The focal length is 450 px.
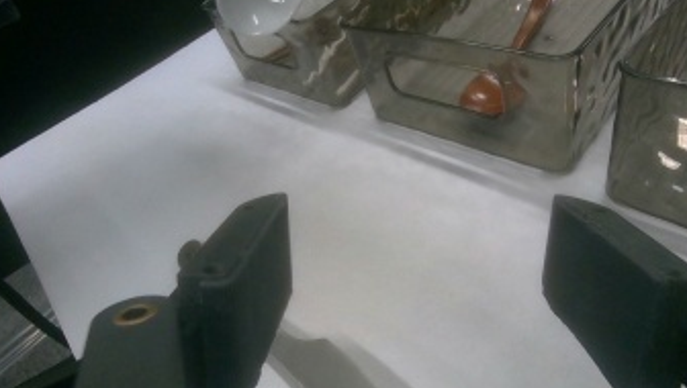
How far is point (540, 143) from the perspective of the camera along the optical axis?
0.232 m

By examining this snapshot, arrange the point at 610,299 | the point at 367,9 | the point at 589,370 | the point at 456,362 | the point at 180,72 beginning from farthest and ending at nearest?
1. the point at 180,72
2. the point at 367,9
3. the point at 456,362
4. the point at 589,370
5. the point at 610,299

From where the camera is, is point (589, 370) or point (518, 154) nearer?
point (589, 370)

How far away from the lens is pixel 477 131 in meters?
0.260

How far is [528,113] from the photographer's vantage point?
22.2 centimetres

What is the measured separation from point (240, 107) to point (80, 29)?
1.546ft

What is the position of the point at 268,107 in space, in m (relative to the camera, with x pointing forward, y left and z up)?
(0.394, 0.064, 0.076)

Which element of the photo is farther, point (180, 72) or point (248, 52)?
point (180, 72)

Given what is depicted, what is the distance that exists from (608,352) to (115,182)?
0.394 metres

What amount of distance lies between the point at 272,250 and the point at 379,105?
24.3 cm

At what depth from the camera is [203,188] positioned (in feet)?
1.121

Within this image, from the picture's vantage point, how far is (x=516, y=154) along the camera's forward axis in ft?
0.820

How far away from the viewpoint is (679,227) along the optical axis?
7.67 inches

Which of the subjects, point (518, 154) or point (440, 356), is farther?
point (518, 154)

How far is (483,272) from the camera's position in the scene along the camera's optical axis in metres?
0.216

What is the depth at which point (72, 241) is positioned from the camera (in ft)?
1.134

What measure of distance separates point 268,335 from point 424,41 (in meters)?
0.196

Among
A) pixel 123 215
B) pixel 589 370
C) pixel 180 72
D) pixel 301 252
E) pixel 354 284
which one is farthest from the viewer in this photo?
pixel 180 72

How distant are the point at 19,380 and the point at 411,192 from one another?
50.12 inches

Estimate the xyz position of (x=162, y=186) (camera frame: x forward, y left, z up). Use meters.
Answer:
(0.360, 0.141, 0.006)

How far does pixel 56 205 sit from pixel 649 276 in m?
0.434

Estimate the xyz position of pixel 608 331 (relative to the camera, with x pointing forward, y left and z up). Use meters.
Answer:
(0.075, -0.047, -0.024)

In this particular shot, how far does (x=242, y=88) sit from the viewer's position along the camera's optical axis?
1.426 feet
